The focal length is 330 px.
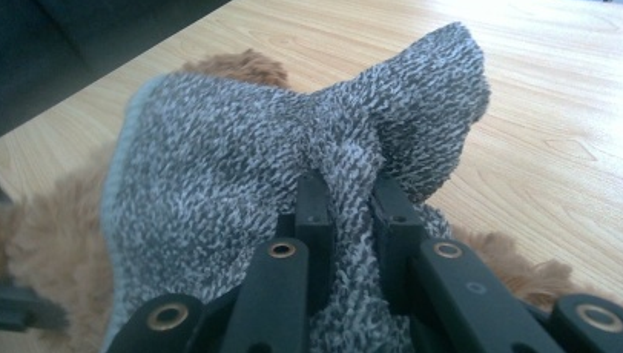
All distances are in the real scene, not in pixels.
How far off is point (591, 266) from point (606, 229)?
2.8 centimetres

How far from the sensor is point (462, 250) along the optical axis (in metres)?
0.071

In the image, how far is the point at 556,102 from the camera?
0.257m

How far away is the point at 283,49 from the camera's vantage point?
38.0 centimetres

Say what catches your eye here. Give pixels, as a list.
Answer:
- pale blue hem (109, 203)

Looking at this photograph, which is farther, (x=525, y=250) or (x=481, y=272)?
(x=525, y=250)

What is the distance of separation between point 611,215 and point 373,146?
0.624 ft

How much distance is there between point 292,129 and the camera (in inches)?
4.23

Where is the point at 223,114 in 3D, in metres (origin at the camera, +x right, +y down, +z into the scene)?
(-0.032, -0.022, 0.121)

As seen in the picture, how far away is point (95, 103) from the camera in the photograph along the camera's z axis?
1.232 ft

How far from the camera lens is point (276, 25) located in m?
0.421

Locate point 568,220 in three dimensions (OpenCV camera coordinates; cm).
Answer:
(15.3, 2.6, 19.5)

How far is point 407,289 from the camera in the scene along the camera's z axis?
0.076 metres

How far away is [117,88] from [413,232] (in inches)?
16.52

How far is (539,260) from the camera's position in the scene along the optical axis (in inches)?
7.23

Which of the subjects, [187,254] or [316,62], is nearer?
[187,254]

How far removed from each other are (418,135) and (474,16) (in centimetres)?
33.8

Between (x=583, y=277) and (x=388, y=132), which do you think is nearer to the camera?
(x=388, y=132)
